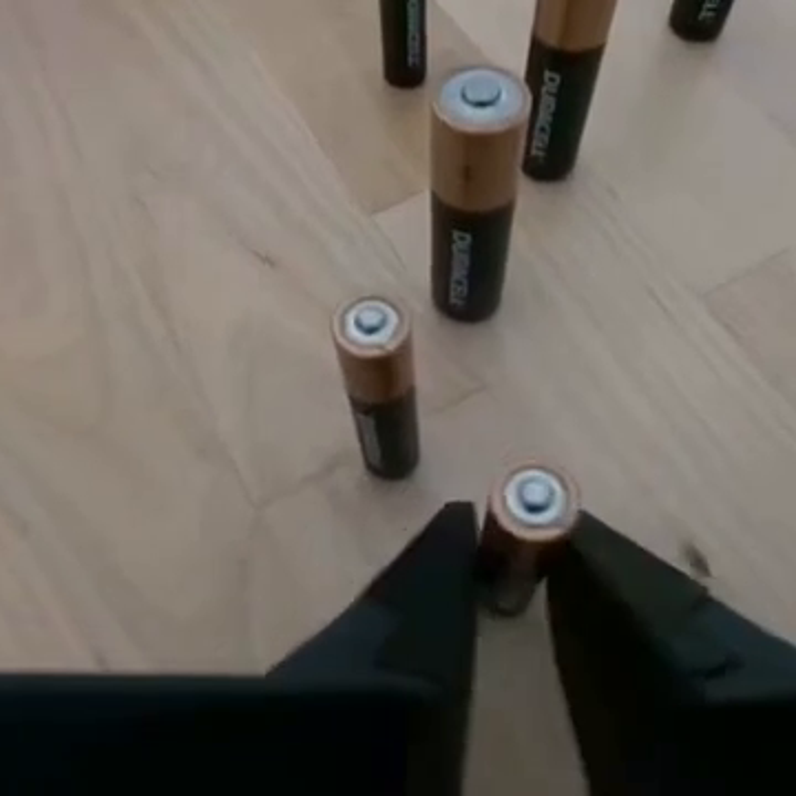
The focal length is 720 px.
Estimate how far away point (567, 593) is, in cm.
9.0
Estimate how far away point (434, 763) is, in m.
0.052
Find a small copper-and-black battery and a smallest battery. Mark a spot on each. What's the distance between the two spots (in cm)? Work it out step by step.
Small copper-and-black battery: pixel (483, 98), depth: about 9.5 cm
Smallest battery: pixel (533, 500), depth: about 8.3 cm
Gap across the image: about 5.2 cm
Depth gap = 9.5 - 8.3 = 1.2 cm
Total distance = sqrt(gap across the image^2 + depth gap^2) = sqrt(5.2^2 + 1.2^2) = 5.3 cm
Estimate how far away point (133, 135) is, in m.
0.155
